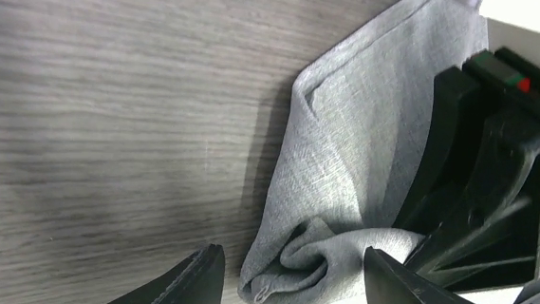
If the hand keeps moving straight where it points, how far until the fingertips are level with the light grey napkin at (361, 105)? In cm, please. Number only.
7.9

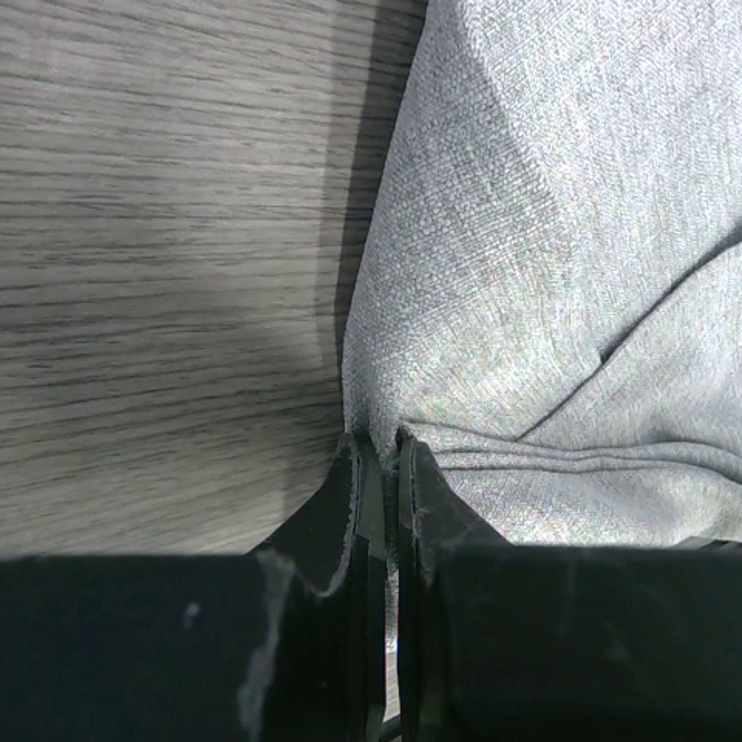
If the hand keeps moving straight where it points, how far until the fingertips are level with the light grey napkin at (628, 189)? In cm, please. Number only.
7.0

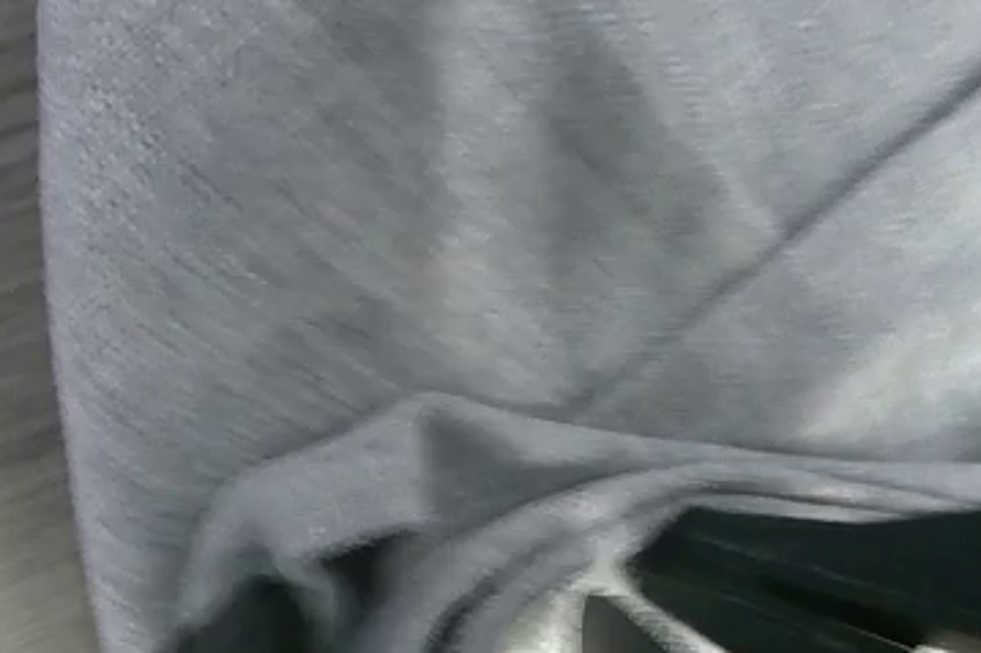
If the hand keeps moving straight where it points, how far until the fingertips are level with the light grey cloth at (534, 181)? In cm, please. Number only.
3.7

